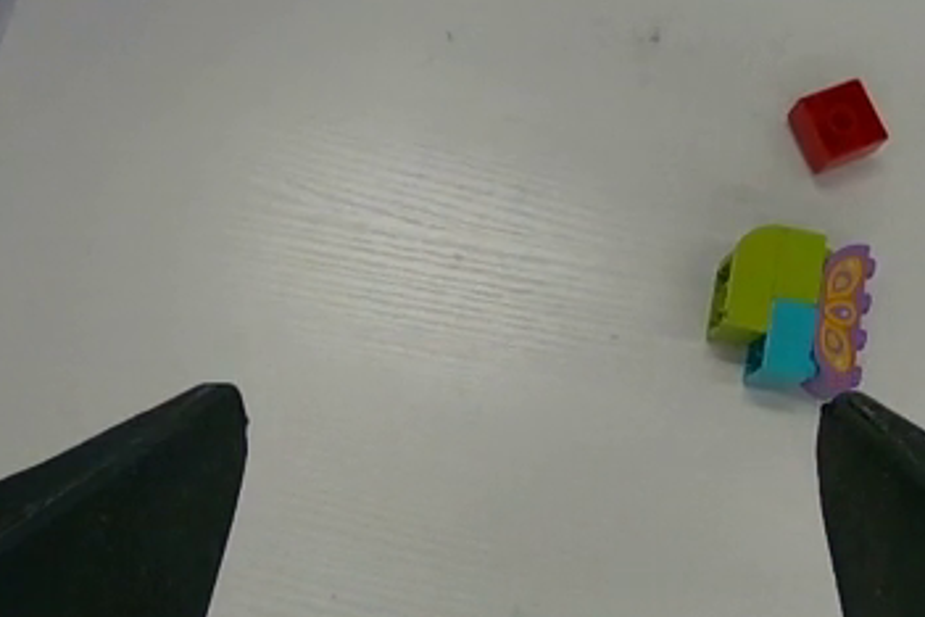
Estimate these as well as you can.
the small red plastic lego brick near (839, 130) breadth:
0.037 meters
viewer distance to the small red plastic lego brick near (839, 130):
0.455 meters
